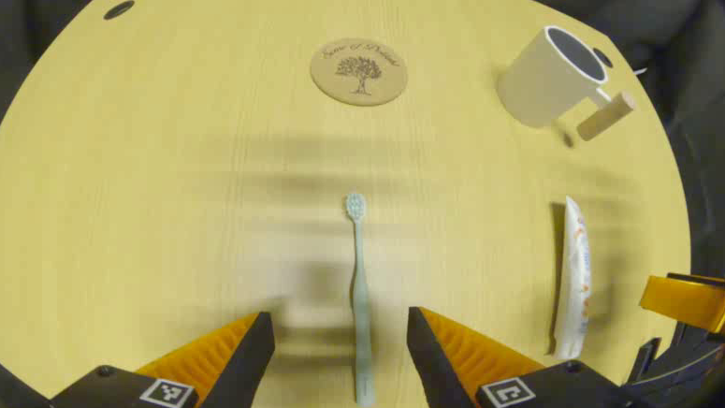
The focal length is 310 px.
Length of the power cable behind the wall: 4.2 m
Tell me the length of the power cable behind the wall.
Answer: The power cable behind the wall is 4.2 m long.
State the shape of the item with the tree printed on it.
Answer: It is round and flat.
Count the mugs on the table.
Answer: There is one mug on the table.
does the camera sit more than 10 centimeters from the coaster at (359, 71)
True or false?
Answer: True
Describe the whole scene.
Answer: A light wooden table holds a toothbrush, a coaster with a tree printed on it, a pale mug with a wooden handle, and a white tube-like item. Black and orange gripper fingers reach in from the bottom of the view.
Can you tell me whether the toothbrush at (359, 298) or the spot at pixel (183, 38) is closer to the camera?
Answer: The toothbrush at (359, 298)
